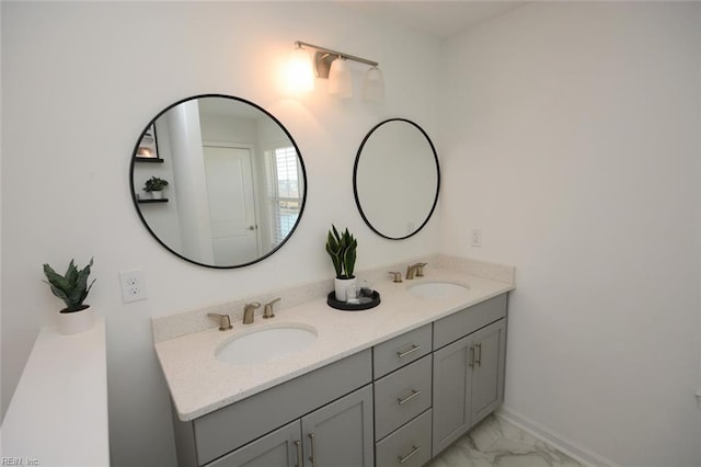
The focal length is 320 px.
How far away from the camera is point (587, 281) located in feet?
5.32

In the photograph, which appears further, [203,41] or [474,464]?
[474,464]

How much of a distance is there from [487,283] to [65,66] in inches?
85.6

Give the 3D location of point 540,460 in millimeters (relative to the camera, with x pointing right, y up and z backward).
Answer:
(994, -1189, -1698)

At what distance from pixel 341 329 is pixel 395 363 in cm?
28

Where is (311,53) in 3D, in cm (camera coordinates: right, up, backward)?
(-19, 90, -162)

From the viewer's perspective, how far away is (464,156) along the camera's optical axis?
210 cm

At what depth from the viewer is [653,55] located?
1.35 meters

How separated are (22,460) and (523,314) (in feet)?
6.77

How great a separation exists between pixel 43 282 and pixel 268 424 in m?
0.91

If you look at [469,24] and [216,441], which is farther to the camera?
[469,24]

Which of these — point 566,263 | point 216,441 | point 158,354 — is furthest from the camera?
point 566,263

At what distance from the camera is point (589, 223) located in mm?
1582

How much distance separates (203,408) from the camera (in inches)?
36.3

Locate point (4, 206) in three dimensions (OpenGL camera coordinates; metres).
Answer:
(-1.12, 0.09, -1.05)

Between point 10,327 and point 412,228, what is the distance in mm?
1906

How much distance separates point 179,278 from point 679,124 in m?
2.14

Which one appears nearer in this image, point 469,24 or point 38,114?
point 38,114

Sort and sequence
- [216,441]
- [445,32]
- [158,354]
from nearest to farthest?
[216,441] < [158,354] < [445,32]

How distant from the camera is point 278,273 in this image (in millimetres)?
1623

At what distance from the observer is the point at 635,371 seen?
150cm

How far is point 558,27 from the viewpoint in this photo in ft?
5.27

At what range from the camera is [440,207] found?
2.29 meters
